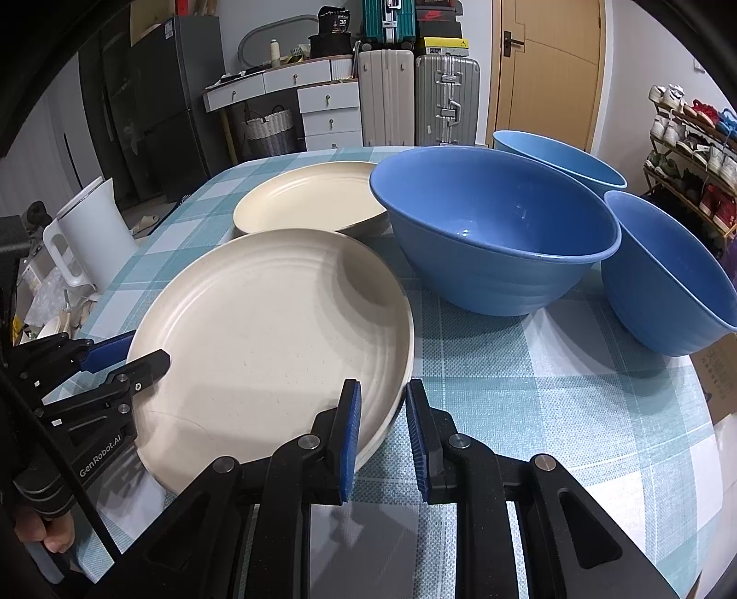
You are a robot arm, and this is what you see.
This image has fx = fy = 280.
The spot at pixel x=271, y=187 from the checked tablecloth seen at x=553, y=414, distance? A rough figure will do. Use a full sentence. The spot at pixel x=271, y=187 and the checked tablecloth seen at x=553, y=414 sit about 37 centimetres from each other.
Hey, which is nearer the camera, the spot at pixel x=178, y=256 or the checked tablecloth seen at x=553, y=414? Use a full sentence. Of the spot at pixel x=178, y=256 and the checked tablecloth seen at x=553, y=414, the one in front from the camera's view is the checked tablecloth seen at x=553, y=414.
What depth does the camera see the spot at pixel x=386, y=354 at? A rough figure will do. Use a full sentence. The z-distance from the camera to the spot at pixel x=386, y=354 is 14 centimetres.
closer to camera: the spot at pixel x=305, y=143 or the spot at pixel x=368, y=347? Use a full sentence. In this photo, of the spot at pixel x=305, y=143 and the spot at pixel x=368, y=347, the one closer to the camera is the spot at pixel x=368, y=347.
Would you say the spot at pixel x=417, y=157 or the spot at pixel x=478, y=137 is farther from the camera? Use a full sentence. Of the pair the spot at pixel x=417, y=157 and the spot at pixel x=478, y=137, the one farther out is the spot at pixel x=478, y=137.
